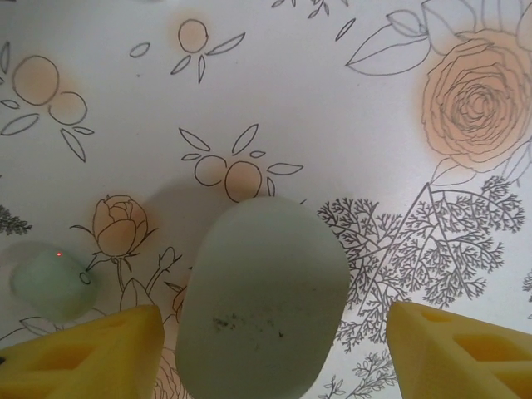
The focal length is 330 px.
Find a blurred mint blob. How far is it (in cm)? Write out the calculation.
Pixel: (50, 278)
Endpoints: (25, 261), (87, 310)
Size in pixels = √((87 - 25)² + (310 - 261)²) = 79 px
Real size ≈ 2.2 cm
Depth = focal length × real size / size in pixels = 330 × 2.2 / 79 = 9.2 cm
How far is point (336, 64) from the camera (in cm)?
9.3
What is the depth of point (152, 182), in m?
0.10
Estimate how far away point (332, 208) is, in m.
0.10
